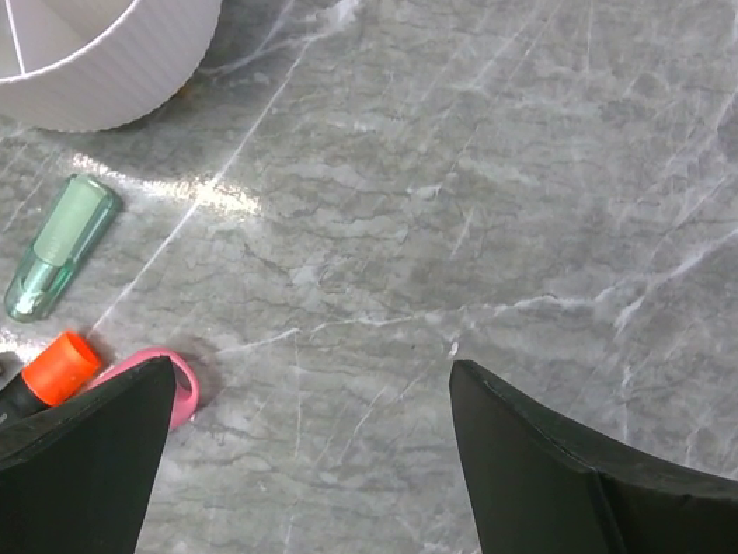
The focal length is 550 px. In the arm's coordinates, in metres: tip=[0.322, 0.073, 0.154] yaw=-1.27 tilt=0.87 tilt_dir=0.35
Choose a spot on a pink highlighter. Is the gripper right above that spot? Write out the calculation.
Pink highlighter: pixel (187, 393)
Going straight down, the gripper lands at: (337, 335)
Error right in the picture ~ -0.075 m
Error up in the picture ~ -0.029 m
Picture right, in the arm's axes = (cos(yaw), sin(yaw)) = (cos(-1.27), sin(-1.27)) = (0.296, -0.955)
Picture up, in the arm's axes = (-sin(yaw), cos(yaw)) = (0.955, 0.296)
Move = error right * picture right + error up * picture up = -0.075 * (0.296, -0.955) + (-0.029) * (0.955, 0.296) = (-0.050, 0.063) m
Target = tip + move = (0.322, 0.073) + (-0.050, 0.063) = (0.272, 0.136) m
Length of the move = sqrt((-0.050)**2 + 0.063**2) = 0.080 m
Lined up (within 0.02 m)? 0.080 >= 0.02, so no
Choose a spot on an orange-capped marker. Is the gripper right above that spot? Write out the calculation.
Orange-capped marker: pixel (69, 362)
Going straight down, the gripper lands at: (337, 335)
Error right in the picture ~ -0.137 m
Error up in the picture ~ -0.014 m
Picture right, in the arm's axes = (cos(yaw), sin(yaw)) = (cos(-1.27), sin(-1.27)) = (0.296, -0.955)
Picture up, in the arm's axes = (-sin(yaw), cos(yaw)) = (0.955, 0.296)
Move = error right * picture right + error up * picture up = -0.137 * (0.296, -0.955) + (-0.014) * (0.955, 0.296) = (-0.054, 0.127) m
Target = tip + move = (0.322, 0.073) + (-0.054, 0.127) = (0.268, 0.200) m
Length of the move = sqrt((-0.054)**2 + 0.127**2) = 0.138 m
Lined up (within 0.02 m)? 0.138 >= 0.02, so no
